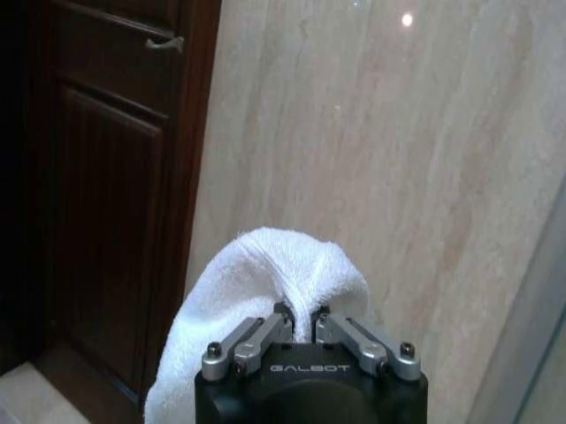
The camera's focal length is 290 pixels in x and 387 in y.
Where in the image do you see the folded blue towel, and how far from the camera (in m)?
not in the image
Work out how far the cloth @ <256, 292> is from the camera's viewpoint. In m, please. Round it.
0.23
